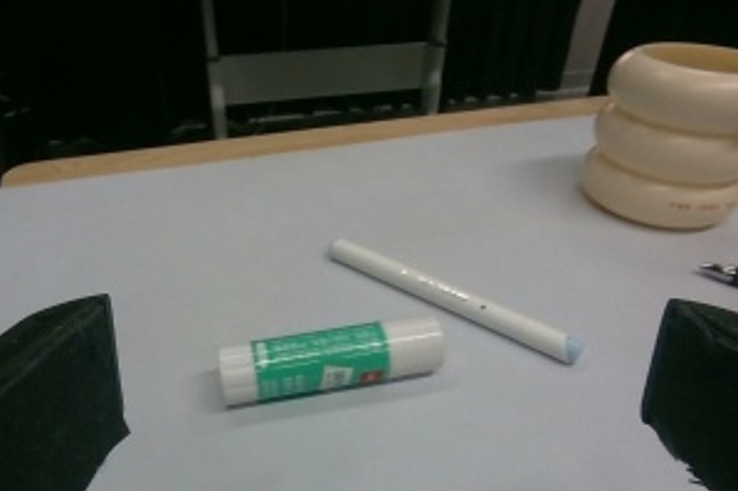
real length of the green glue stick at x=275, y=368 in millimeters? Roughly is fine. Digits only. 96
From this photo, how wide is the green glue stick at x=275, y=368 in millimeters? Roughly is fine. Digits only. 25
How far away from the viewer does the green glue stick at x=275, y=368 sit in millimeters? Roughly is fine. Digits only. 220
